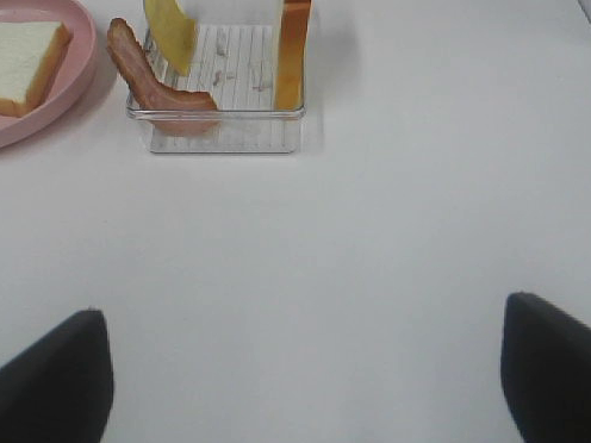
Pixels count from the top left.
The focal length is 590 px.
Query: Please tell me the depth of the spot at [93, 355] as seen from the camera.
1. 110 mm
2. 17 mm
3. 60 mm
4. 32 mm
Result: 1. 110 mm
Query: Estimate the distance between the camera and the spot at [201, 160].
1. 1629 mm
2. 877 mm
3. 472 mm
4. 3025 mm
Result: 3. 472 mm
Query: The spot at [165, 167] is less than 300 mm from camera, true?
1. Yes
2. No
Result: 2. No
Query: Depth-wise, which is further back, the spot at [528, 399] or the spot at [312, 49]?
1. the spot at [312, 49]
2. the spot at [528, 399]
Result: 1. the spot at [312, 49]
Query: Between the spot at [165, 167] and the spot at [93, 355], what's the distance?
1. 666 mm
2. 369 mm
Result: 2. 369 mm
